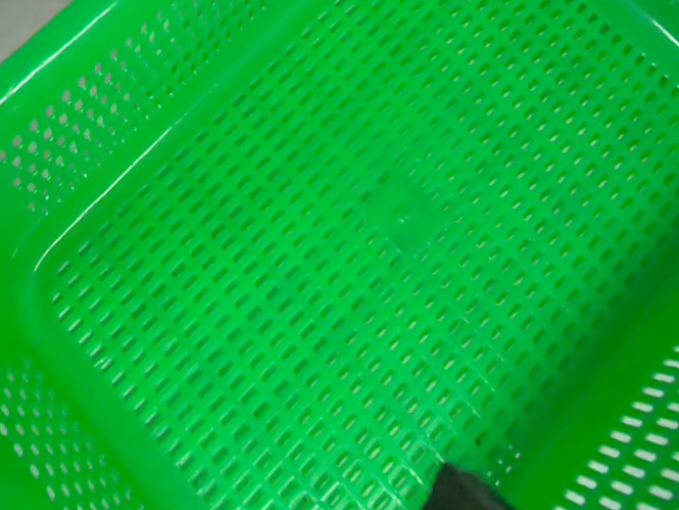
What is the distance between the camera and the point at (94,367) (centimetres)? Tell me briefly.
Estimated at 27.5 cm.
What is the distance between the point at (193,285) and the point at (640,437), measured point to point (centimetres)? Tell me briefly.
Close to 16.9 cm.
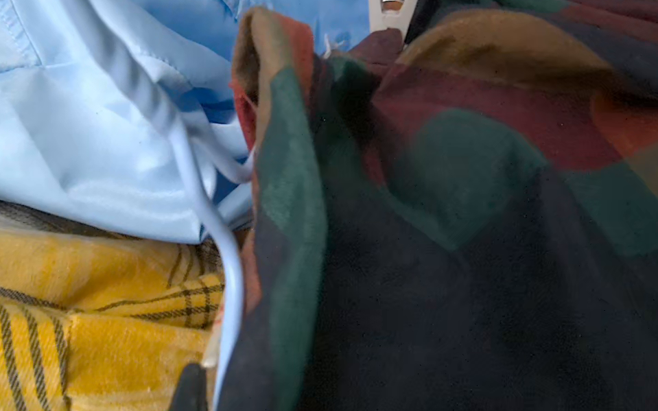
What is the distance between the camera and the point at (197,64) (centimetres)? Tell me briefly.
Estimated at 22.7 cm.
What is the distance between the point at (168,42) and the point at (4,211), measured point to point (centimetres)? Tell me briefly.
Close to 10.9 cm.
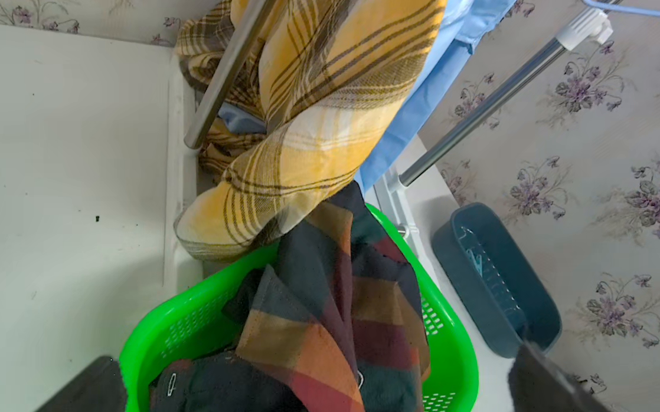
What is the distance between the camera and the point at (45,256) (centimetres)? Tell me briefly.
Estimated at 40.0 cm.
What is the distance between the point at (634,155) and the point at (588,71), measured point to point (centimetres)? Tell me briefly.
Close to 16.1 cm.
